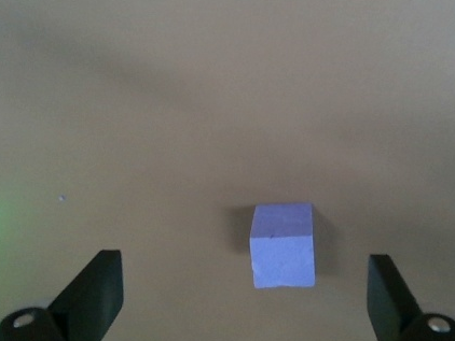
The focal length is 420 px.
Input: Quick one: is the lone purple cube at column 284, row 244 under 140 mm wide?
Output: yes
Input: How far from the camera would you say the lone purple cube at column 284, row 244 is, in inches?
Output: 15.3 in from the camera.
